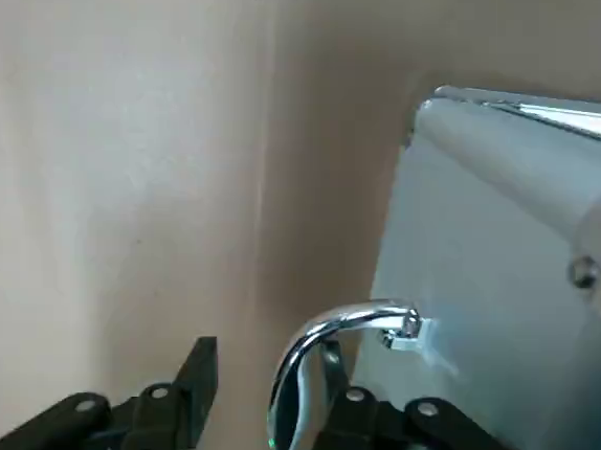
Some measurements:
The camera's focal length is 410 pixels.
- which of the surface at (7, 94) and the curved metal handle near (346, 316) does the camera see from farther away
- The surface at (7, 94).
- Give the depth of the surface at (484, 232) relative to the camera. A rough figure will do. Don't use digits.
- Fifteen centimetres.
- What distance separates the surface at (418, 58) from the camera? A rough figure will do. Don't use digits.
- Thirty centimetres.
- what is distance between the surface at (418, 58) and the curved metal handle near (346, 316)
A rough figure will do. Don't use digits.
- Twenty-two centimetres.
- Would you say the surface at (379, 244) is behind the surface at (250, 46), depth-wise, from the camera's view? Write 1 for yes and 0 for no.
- 1
